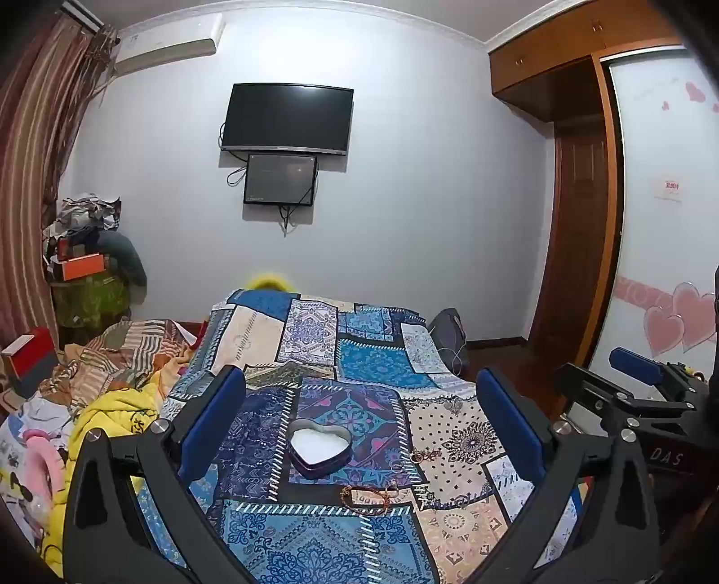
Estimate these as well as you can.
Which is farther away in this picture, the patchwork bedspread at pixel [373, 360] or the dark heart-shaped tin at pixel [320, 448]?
patchwork bedspread

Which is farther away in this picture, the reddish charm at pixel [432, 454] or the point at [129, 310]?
point at [129, 310]

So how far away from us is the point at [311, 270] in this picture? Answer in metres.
1.66

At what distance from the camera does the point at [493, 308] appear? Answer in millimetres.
2036

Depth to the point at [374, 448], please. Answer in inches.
16

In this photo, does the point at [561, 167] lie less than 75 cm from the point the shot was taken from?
No.

